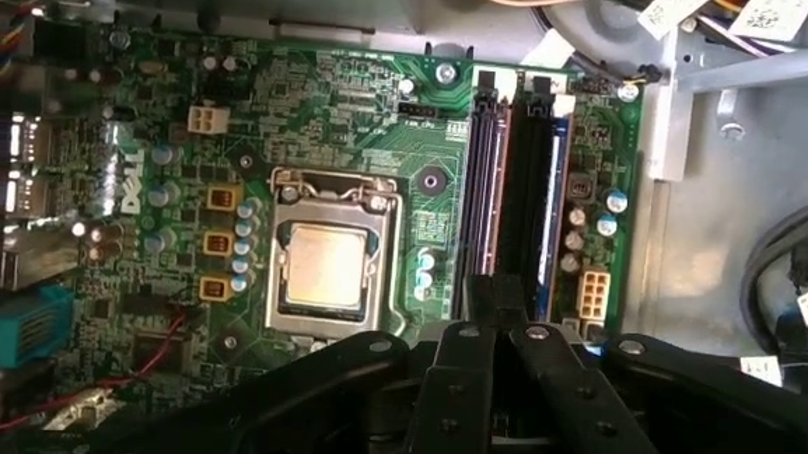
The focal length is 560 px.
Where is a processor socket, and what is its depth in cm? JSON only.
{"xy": [333, 240], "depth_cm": 22.0}
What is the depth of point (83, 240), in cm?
22.2
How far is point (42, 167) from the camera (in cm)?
22.5
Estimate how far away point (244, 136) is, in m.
0.22
